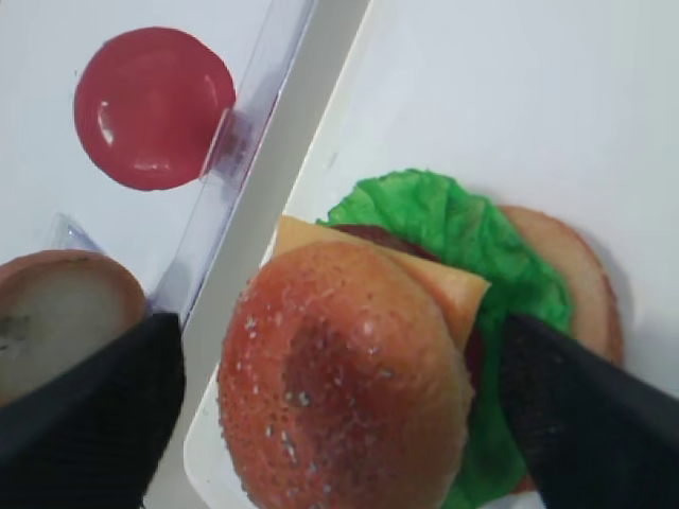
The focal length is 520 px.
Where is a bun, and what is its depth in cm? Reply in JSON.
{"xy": [345, 392], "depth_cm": 13.1}
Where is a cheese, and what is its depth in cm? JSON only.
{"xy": [458, 291], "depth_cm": 14.3}
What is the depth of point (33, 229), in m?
0.423
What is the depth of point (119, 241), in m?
0.353
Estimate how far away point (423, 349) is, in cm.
13.1
